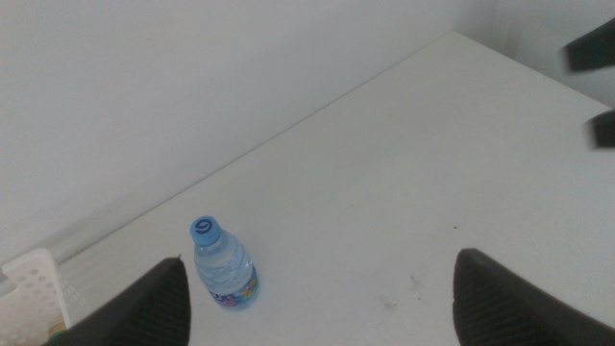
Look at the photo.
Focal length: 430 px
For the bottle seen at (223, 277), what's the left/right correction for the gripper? Left by 10.5 centimeters
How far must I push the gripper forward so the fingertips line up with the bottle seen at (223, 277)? 33.9 centimeters
